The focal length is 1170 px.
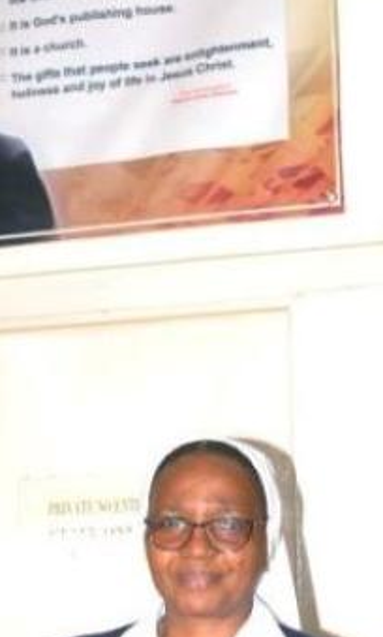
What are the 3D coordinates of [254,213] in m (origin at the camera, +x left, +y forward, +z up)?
(-0.13, 2.50, 0.22)

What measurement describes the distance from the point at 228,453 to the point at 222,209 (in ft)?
2.62

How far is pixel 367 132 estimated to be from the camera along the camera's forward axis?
2484 mm

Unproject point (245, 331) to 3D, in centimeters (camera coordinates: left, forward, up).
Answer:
(-11, 250, -3)

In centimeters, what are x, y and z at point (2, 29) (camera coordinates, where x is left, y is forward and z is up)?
(44, 279, 67)

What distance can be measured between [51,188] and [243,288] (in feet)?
1.69

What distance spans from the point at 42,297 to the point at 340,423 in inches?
28.5

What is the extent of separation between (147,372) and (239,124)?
0.57 metres

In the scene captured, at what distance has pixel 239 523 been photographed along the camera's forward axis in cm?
181

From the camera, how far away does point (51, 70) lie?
2.73m

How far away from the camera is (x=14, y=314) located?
260cm

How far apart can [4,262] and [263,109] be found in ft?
2.17

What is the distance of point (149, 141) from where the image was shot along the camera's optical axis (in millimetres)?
2621

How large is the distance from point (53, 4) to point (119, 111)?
1.05 feet

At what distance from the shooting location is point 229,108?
2579mm

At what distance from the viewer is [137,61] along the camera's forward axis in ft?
8.75

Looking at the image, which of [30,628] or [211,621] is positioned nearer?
[211,621]

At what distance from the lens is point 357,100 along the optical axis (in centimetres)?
251

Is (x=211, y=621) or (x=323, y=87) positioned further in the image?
(x=323, y=87)

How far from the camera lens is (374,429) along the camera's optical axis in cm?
232

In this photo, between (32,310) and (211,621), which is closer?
(211,621)
